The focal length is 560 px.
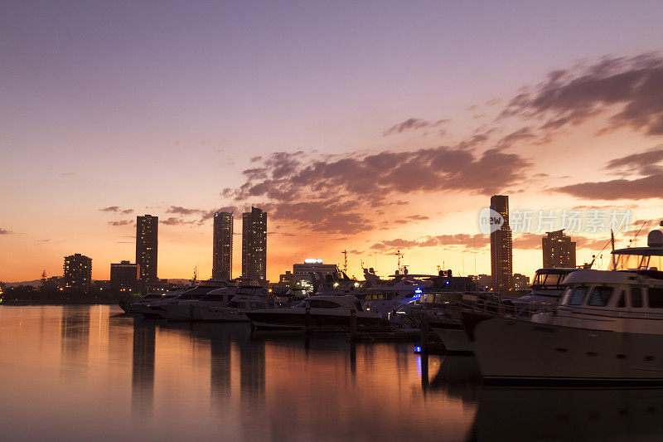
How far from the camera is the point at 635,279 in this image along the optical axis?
18.3 meters

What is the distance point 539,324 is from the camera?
1733 centimetres

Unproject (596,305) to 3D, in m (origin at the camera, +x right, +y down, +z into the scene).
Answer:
(8.69, 2.78, 18.27)

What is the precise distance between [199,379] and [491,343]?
11.0m

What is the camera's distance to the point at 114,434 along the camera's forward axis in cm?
1333

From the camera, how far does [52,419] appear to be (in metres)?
15.0

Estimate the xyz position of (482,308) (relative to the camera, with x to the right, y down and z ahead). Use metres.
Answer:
(5.61, 3.26, 20.64)

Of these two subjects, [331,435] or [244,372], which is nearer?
[331,435]

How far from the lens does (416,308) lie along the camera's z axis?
36.1 m

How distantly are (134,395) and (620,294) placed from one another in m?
16.1

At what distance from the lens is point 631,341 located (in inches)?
694

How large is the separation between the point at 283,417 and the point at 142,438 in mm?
3808

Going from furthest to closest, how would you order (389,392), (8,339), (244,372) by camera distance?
(8,339) > (244,372) > (389,392)

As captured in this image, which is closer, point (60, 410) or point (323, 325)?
point (60, 410)

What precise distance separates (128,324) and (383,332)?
29558 mm

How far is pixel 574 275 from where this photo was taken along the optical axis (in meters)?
19.2

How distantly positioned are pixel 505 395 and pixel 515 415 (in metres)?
2.45

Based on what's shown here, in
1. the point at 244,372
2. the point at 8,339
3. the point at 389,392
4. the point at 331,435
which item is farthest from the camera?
the point at 8,339

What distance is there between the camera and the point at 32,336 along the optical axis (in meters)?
42.2

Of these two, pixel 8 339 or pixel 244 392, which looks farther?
pixel 8 339

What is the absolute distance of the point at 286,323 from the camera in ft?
142

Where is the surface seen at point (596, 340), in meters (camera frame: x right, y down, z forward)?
(8.31, 3.74, 17.45)

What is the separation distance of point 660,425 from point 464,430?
5.19 meters
